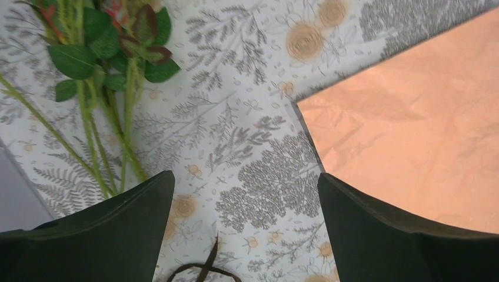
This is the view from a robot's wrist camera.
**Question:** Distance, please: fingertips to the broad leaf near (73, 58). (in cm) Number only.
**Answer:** 20.1

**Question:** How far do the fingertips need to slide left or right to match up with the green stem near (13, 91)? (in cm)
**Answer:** left 27.0

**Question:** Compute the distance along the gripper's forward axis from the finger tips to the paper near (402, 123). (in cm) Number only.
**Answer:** 11.3

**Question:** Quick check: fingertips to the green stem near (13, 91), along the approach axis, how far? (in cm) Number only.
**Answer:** 14.8

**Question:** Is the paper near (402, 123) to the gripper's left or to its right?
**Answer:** right

